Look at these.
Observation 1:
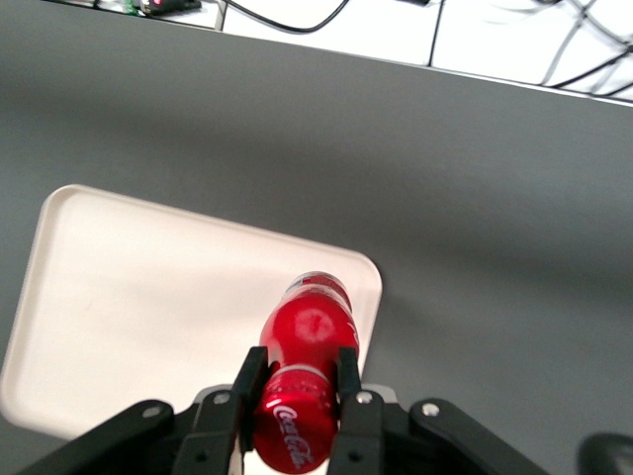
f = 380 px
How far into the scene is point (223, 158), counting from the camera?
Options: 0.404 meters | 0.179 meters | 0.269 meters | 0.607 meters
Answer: 0.404 meters
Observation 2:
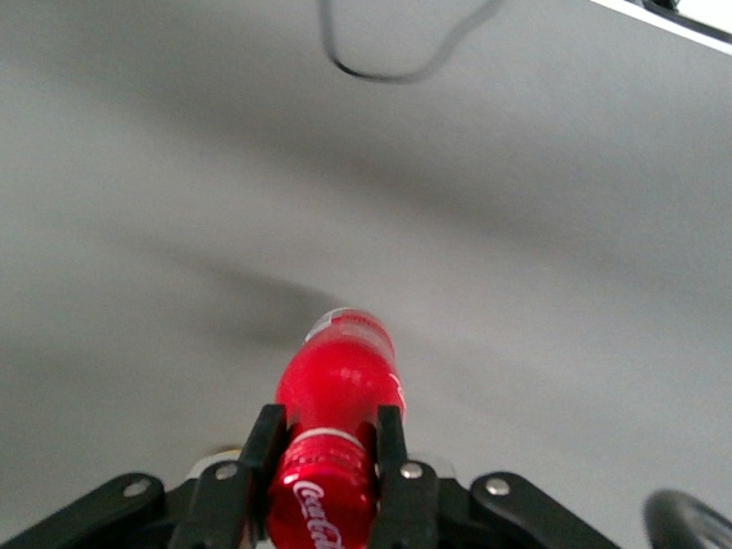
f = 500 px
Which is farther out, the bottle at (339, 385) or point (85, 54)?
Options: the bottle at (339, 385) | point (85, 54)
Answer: point (85, 54)
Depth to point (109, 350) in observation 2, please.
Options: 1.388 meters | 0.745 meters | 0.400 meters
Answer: 0.400 meters
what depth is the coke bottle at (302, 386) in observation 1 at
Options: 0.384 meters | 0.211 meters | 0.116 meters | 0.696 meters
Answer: 0.116 meters
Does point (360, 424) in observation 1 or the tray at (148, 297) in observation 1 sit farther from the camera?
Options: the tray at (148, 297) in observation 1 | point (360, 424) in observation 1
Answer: the tray at (148, 297) in observation 1
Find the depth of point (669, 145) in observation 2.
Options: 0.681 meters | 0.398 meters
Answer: 0.398 meters
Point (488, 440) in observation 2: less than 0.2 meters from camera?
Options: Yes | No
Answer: No
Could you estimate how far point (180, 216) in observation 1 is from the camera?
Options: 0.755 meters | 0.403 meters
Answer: 0.403 meters
